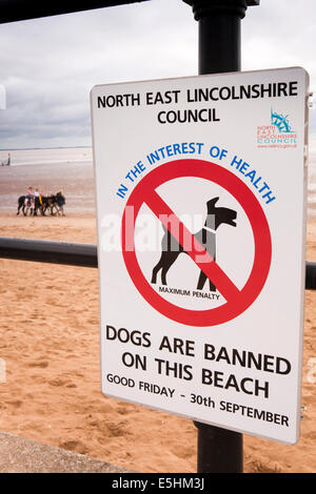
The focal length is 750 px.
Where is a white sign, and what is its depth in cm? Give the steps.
Pixel: (202, 247)
Endpoints: (196, 77), (212, 424)
Apparent span = sqrt((212 - 196)^2 + (424 - 77)^2) = 347 px
Actual span ≈ 59.0 cm
Distance from the camera = focal length * actual span / apparent span = 750 * 59.0 / 347 = 127.5 cm
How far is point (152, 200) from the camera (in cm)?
129.0
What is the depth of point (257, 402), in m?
1.28
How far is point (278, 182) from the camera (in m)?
1.18
